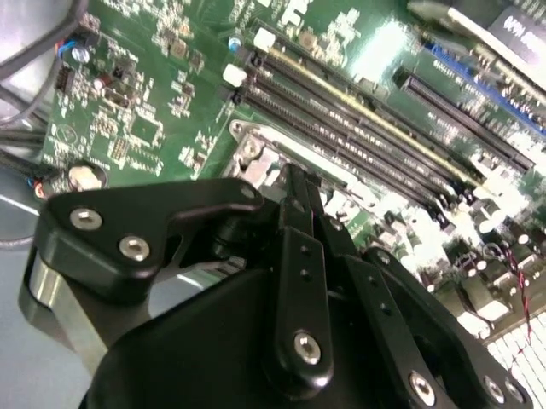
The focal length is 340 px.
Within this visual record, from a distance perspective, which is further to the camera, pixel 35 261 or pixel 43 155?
pixel 43 155

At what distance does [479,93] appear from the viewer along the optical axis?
0.17m

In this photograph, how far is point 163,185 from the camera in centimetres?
9.4

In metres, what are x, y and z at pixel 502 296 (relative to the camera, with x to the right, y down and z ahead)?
(0.152, 0.061, 0.219)

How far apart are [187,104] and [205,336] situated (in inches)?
5.77

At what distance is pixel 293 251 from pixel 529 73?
0.09 m

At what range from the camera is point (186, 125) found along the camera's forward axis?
0.19 meters

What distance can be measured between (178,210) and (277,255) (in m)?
0.03

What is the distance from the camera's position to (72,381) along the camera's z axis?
16.6cm

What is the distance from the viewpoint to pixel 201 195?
9.9 centimetres

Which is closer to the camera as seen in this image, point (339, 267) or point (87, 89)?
point (339, 267)

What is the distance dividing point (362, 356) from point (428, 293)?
0.148 feet

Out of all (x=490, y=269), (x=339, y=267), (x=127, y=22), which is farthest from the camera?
(x=490, y=269)

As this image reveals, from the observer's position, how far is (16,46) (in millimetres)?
186

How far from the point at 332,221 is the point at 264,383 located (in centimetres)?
7.5

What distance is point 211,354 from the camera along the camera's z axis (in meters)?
0.06

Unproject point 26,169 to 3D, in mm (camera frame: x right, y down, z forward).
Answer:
(-169, -23, 230)

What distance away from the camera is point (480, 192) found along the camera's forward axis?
18.5 cm

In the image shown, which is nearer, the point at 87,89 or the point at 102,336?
the point at 102,336

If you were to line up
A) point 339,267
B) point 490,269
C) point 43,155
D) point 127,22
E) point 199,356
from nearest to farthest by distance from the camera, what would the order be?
point 199,356 < point 339,267 < point 127,22 < point 43,155 < point 490,269

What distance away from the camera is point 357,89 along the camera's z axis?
0.563 ft

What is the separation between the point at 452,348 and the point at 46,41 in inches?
7.37

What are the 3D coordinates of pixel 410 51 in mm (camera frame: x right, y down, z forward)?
(67, -73, 162)
